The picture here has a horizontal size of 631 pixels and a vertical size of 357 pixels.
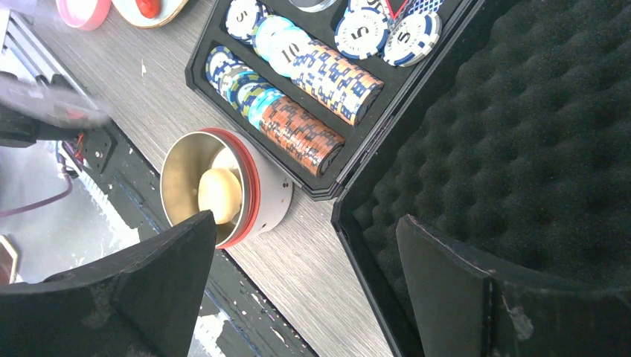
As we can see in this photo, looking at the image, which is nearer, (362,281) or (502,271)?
(502,271)

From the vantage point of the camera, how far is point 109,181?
496 mm

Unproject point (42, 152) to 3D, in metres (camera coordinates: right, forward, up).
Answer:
(-0.507, 0.598, 0.057)

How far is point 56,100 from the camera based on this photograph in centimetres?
47.8

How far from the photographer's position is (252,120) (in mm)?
280

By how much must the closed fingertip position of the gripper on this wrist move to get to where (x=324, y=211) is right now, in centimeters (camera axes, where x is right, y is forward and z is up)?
(1.6, 17.7, -1.1)

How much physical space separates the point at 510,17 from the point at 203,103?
324 millimetres

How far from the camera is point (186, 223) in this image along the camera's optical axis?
12.5 centimetres

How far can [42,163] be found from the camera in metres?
0.596

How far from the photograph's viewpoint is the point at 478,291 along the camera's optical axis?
78mm

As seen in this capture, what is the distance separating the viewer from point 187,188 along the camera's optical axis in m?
0.347

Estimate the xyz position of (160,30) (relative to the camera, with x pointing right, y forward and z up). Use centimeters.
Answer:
(-20.0, 42.2, 20.1)

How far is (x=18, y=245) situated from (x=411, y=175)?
0.837m

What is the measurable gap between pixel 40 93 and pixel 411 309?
0.567 metres

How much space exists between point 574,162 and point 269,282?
0.304 m

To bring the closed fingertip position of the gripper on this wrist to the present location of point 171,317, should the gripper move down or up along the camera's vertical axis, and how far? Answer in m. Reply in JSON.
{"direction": "down", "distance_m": 0.025}

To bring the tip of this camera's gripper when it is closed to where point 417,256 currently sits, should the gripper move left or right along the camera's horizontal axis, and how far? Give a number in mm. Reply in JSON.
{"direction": "right", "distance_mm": 43}

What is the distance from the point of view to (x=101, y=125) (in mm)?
495

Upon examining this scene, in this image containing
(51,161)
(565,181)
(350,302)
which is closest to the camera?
(565,181)

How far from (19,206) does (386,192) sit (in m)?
0.786

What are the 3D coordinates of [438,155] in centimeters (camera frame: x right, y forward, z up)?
(8.3, 21.0, 1.7)

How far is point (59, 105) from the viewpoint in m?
0.475

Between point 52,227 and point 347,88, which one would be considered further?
point 52,227

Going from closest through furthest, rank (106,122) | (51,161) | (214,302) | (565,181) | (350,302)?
(565,181), (350,302), (214,302), (106,122), (51,161)

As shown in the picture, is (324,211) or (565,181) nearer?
(565,181)

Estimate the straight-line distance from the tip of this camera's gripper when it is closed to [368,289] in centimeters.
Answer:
7.5

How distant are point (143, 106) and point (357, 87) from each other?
349mm
